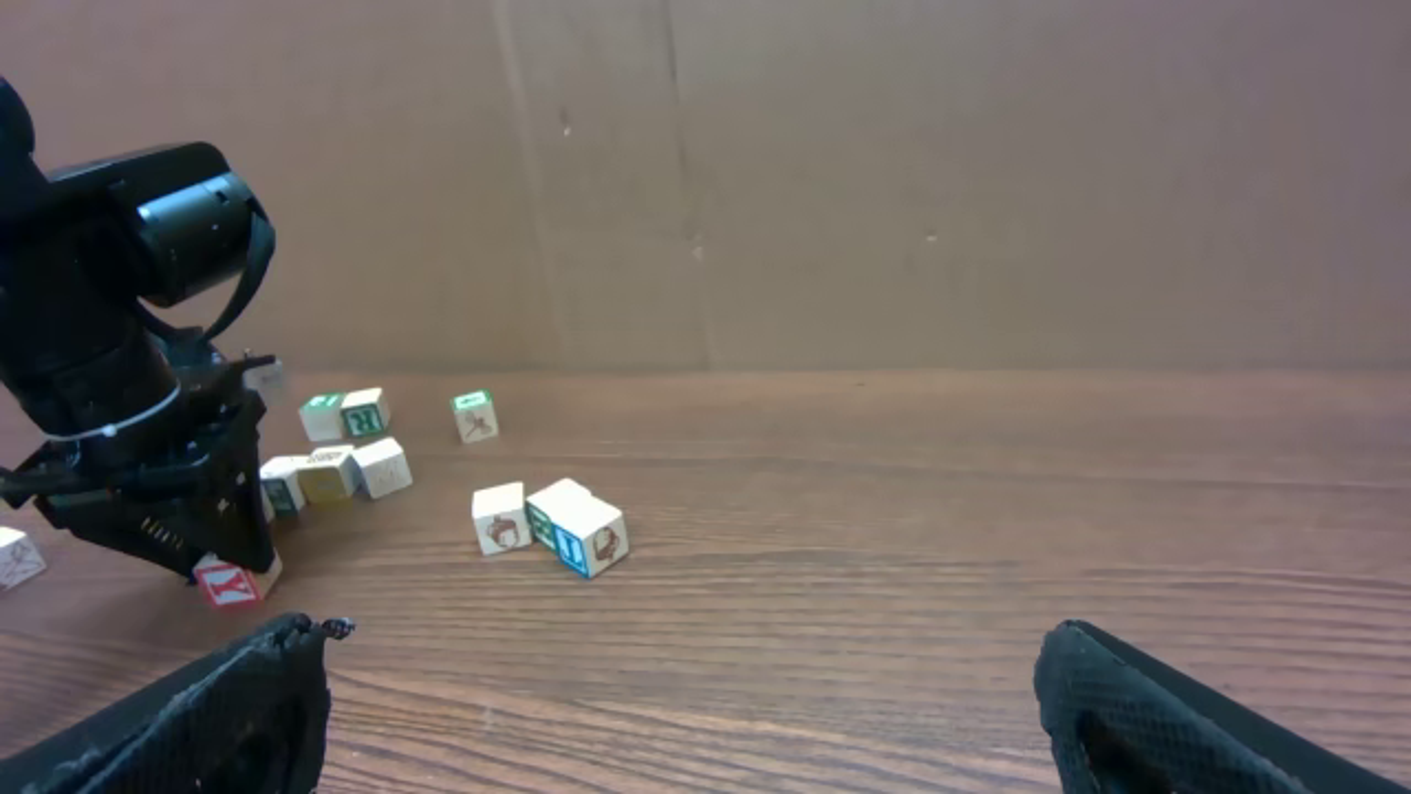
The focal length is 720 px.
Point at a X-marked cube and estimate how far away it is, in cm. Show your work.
Pixel: (331, 484)
Edge pixels: (298, 481), (358, 467)
Size in the image = √((358 − 298)² + (481 − 467)²) = 62 px
Actual size ≈ 4.1 cm
Depth = focal length × actual size ÷ size in the image = 720 × 4.1 ÷ 62 = 47.6 cm
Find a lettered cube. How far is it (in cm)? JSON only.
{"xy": [232, 585], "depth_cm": 41.2}
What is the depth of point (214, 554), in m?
0.39
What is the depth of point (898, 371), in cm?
60.8
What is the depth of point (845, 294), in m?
0.60
